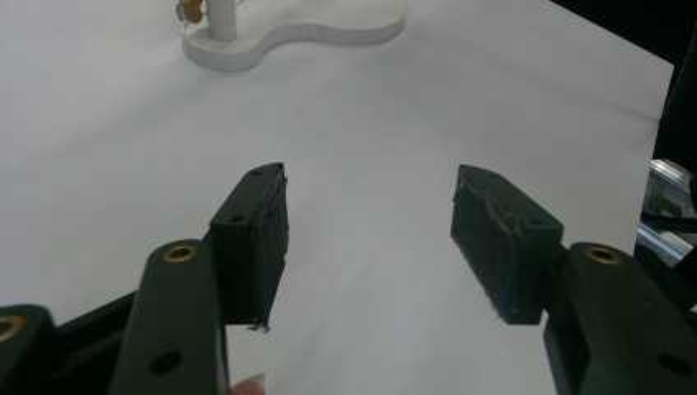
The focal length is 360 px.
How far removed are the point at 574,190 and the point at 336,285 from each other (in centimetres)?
21.3

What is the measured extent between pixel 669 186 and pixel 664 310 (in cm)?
171.3

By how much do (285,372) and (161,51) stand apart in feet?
0.787

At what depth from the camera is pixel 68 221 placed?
0.178m

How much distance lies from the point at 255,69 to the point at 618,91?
1.306 feet

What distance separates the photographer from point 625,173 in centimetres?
31.0

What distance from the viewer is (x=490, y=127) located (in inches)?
11.92

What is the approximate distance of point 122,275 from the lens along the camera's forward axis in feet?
0.557

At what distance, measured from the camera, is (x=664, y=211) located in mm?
1237

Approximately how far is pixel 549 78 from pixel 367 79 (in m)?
0.216

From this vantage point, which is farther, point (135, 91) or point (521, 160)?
point (521, 160)

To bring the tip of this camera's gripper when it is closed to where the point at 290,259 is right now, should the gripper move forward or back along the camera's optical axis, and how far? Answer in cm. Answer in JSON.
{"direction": "forward", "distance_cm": 8.7}

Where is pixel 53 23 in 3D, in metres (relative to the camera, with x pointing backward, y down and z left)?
(-0.254, -0.124, 0.211)

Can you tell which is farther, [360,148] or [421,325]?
[360,148]

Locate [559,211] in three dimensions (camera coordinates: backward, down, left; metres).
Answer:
(-0.264, 0.010, -0.157)

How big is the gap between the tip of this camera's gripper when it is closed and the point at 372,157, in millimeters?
146

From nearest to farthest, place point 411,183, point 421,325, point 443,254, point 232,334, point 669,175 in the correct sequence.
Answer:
point 232,334 < point 421,325 < point 443,254 < point 411,183 < point 669,175

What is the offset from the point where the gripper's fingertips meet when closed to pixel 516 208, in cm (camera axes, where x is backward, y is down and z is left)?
(2.4, 0.7, -3.5)

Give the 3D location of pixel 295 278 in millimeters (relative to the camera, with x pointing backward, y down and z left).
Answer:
(-188, 43, 28)

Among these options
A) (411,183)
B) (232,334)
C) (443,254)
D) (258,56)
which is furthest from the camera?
(258,56)

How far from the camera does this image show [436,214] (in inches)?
9.24

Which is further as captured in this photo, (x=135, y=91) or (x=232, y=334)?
(x=135, y=91)

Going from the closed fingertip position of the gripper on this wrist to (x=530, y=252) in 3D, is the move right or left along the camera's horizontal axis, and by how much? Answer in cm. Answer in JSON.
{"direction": "right", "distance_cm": 3.5}

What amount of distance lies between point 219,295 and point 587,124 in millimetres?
386

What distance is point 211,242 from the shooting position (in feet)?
0.259

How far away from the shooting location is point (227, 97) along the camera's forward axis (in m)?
0.252

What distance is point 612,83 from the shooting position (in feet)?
1.339
